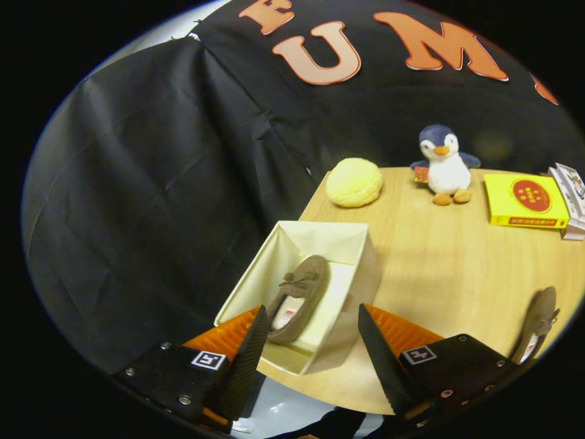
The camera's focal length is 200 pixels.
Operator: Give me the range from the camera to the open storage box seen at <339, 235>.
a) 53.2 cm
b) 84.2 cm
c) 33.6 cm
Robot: c)
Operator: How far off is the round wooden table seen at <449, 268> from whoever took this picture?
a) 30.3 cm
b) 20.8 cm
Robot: a)
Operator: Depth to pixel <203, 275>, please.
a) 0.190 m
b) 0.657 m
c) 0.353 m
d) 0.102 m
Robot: b)
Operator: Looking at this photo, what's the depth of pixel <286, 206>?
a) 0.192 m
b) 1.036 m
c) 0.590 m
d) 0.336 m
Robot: b)
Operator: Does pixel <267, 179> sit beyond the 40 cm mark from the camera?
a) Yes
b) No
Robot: a)
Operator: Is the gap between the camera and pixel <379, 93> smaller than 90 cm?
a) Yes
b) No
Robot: a)
